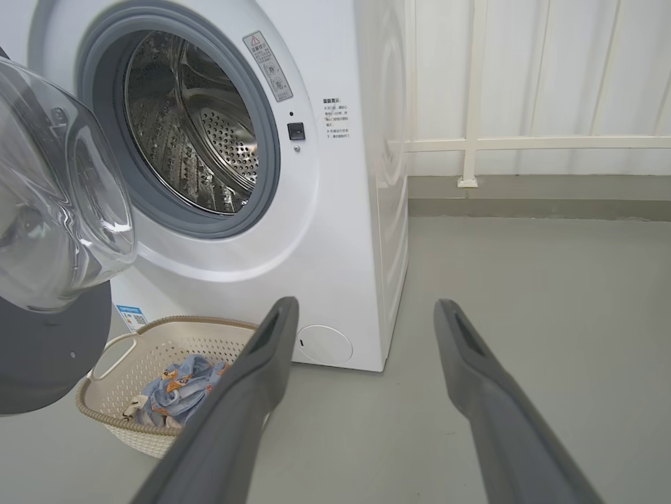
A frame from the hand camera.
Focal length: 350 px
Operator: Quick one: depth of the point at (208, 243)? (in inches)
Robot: 24.2 in
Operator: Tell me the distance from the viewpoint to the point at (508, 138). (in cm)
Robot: 115.2 cm
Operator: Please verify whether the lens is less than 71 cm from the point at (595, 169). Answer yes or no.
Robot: no
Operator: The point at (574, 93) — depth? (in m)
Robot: 1.065 m
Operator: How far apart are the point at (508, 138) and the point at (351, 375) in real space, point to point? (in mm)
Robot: 964 mm
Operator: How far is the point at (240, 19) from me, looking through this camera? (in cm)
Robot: 40.4 cm
